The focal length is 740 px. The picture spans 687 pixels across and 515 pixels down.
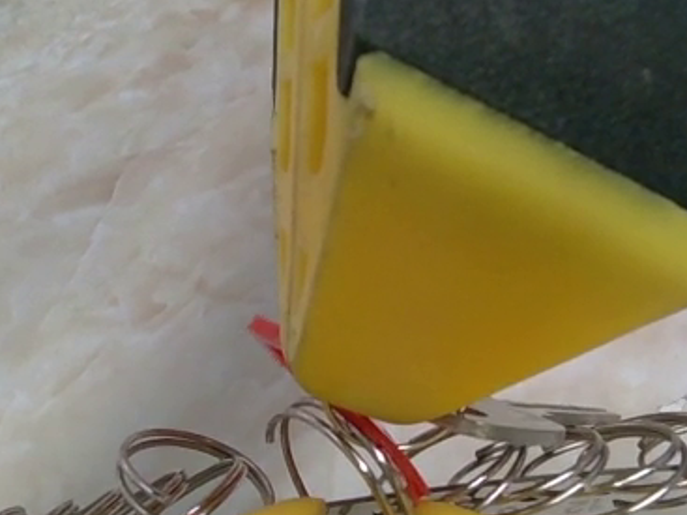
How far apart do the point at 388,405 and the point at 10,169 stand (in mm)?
337

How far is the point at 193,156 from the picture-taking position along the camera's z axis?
0.341m

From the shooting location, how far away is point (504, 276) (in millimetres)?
57

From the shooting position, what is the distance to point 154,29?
42.4cm

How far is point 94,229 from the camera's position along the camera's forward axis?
0.321m

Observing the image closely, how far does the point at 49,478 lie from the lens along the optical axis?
24.4 centimetres

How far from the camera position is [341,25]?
0.052 m

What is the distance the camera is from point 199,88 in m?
0.376

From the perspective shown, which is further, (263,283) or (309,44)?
(263,283)

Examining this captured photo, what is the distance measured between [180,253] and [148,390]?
64 mm

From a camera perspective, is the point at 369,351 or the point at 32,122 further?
the point at 32,122

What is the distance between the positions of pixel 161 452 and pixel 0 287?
11.8cm

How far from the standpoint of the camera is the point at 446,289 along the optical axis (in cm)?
6.0

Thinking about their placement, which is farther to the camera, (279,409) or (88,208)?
(88,208)

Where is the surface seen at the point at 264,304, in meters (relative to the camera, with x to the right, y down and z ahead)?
(-0.029, 0.017, 0.274)

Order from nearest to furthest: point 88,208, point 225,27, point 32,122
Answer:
point 88,208 → point 32,122 → point 225,27

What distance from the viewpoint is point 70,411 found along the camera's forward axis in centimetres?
26.0

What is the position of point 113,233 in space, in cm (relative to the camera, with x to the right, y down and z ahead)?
(-9.8, -1.0, 31.7)

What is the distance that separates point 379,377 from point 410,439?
0.152m

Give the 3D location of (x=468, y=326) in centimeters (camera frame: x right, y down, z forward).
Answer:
(1.1, 0.6, 6.3)

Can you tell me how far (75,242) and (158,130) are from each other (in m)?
0.074

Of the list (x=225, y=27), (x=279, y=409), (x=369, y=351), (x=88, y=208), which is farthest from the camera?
(x=225, y=27)

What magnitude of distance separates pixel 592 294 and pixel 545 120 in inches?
0.59
